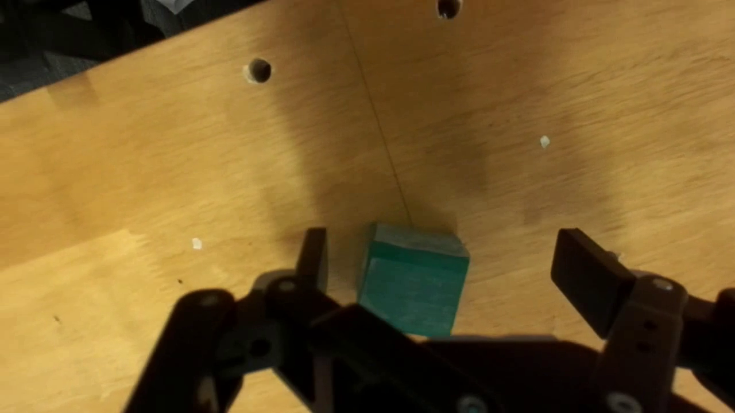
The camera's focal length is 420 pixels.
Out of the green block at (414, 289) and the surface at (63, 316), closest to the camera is the green block at (414, 289).
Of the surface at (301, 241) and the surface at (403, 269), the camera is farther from the surface at (301, 241).
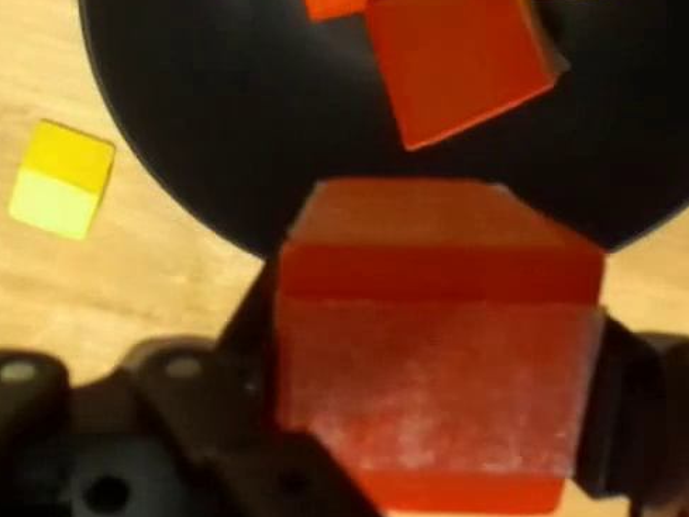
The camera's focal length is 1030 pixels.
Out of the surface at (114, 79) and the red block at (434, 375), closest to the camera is the red block at (434, 375).
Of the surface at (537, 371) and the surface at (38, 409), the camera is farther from the surface at (537, 371).
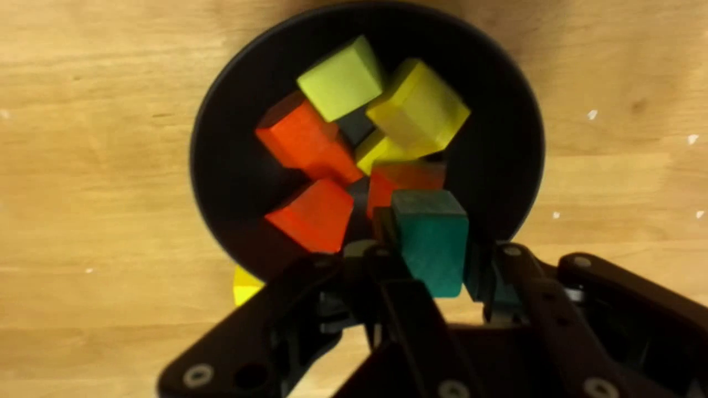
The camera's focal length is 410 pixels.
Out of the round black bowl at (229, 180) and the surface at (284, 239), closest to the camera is the round black bowl at (229, 180).
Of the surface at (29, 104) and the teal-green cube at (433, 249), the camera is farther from the surface at (29, 104).
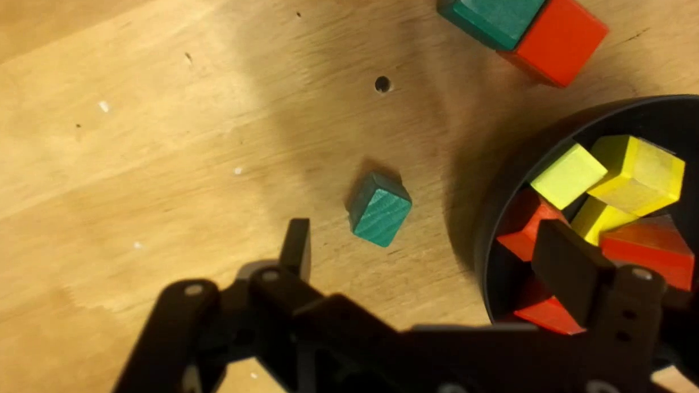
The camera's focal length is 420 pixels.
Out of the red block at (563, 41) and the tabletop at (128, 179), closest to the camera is the red block.
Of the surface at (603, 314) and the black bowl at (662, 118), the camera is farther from the black bowl at (662, 118).
